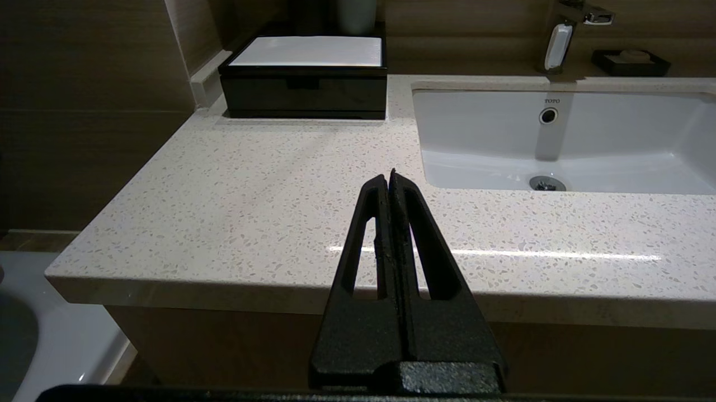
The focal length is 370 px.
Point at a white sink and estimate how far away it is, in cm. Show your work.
Location: (481, 162)
Endpoints: (563, 184), (565, 93)
Size in pixels = √((565 - 563)² + (184 - 93)²) = 91 px
Actual size ≈ 15.6 cm
Depth = focal length · actual size / size in pixels = 370 · 15.6 / 91 = 63.4 cm
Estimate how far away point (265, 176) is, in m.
0.40
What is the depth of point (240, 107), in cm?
49.3
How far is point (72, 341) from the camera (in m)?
0.50
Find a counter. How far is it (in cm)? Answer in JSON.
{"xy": [251, 196], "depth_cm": 37.1}
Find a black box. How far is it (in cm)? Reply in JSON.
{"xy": [305, 84], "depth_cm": 47.1}
